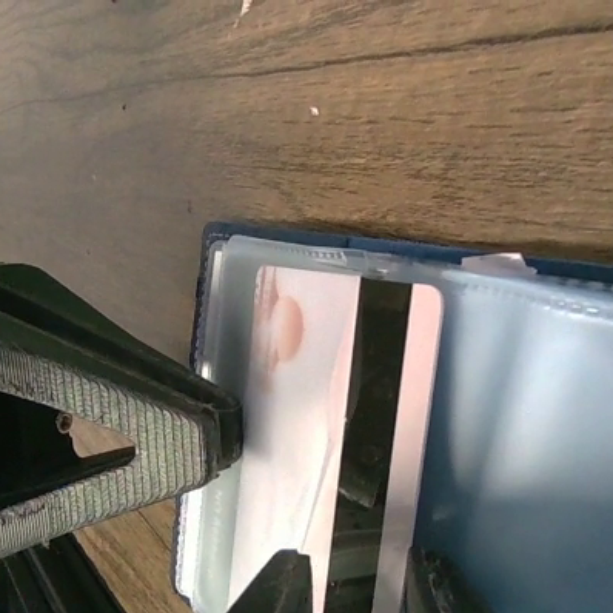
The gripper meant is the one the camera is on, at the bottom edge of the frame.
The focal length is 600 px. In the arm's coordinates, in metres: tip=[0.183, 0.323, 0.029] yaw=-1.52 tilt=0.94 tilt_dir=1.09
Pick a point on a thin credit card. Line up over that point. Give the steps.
Thin credit card: at (344, 345)
Where the gripper would land: (385, 578)
Error right in the picture ≈ -0.009 m
Error up in the picture ≈ 0.039 m
Picture right, in the arm's axes = (cos(yaw), sin(yaw)) = (cos(-1.52), sin(-1.52)) = (0.051, -0.999)
Picture up, in the arm's axes = (-sin(yaw), cos(yaw)) = (0.999, 0.051)
Move = error right × picture right + error up × picture up = -0.009 × (0.051, -0.999) + 0.039 × (0.999, 0.051) = (0.039, 0.011) m
New position = tip + move = (0.183, 0.323) + (0.039, 0.011) = (0.222, 0.334) m
Distance to move = √(0.039² + 0.011²) = 0.041 m
Lined up before moving (within 0.02 m)? 0.041 ≥ 0.02, so no
